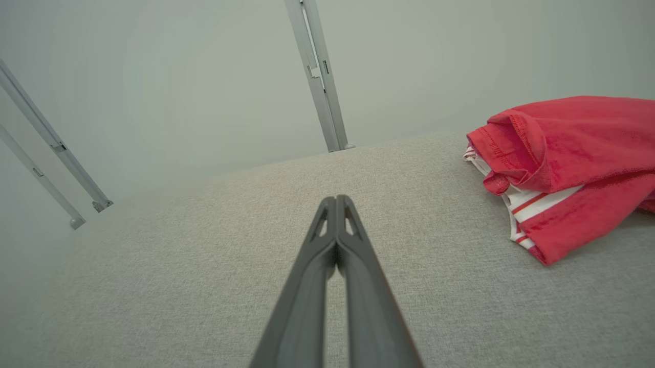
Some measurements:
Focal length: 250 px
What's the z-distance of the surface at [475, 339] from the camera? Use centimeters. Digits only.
17.3
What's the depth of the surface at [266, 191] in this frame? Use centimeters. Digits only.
41.4
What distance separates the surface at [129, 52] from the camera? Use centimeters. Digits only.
73.9
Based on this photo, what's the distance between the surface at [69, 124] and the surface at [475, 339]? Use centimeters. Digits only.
130.7
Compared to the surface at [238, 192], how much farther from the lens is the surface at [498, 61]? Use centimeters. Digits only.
23.1
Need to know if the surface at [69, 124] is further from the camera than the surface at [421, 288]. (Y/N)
Y.
